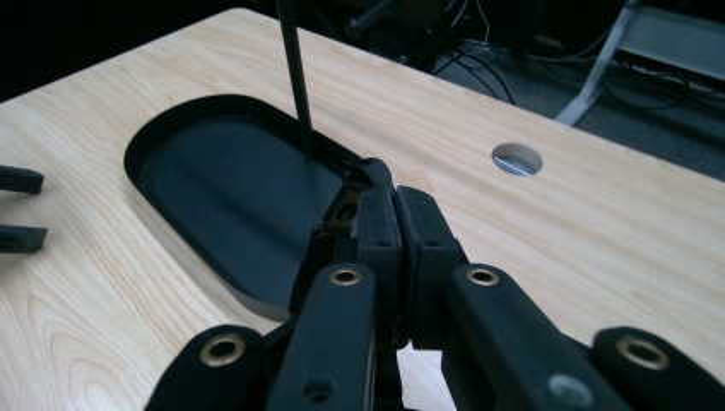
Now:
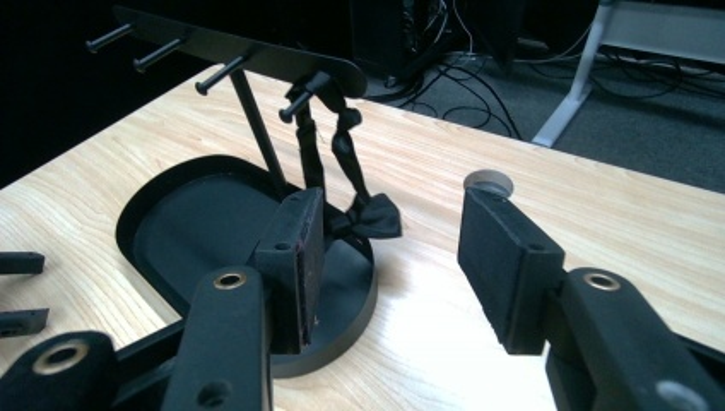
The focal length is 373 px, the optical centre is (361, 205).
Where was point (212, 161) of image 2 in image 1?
[230, 102]
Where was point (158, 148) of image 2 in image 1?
[169, 83]
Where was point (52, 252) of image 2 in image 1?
[50, 175]
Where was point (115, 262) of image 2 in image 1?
[120, 192]
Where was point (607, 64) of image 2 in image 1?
[620, 71]
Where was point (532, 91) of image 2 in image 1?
[542, 89]
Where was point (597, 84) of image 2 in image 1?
[607, 90]
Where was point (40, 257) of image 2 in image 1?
[39, 177]
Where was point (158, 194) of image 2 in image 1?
[169, 128]
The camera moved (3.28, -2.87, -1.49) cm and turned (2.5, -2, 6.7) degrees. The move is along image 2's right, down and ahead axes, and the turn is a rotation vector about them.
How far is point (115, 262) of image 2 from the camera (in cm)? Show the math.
In image 1: (120, 192)
Lens distortion: small
Without the rotation = (120, 192) rotated by (-2.5, 2, -6.7) degrees = (139, 235)
Disparity in y = 235 − 262 = -27 px
Pixels from centre = 235 − 205 = 30 px
Depth = (focal length × move down − pixels from centre × move ahead) / disparity = (373 × (-2.87) − 30 × (-1.49)) / (-27) = (-1070.51 − (-44.7)) / (-27) = -1025.81 / (-27) = 38.0 cm
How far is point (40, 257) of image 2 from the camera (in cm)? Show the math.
In image 1: (39, 177)
Lens distortion: small
Without the rotation = (39, 177) rotated by (-2.5, 2, -6.7) degrees = (61, 230)
Disparity in y = 230 − 257 = -27 px
Pixels from centre = 230 − 205 = 25 px
Depth = (focal length × move down − pixels from centre × move ahead) / disparity = (373 × (-2.87) − 25 × (-1.49)) / (-27) = (-1070.51 − (-37.25)) / (-27) = -1033.26 / (-27) = 38.3 cm
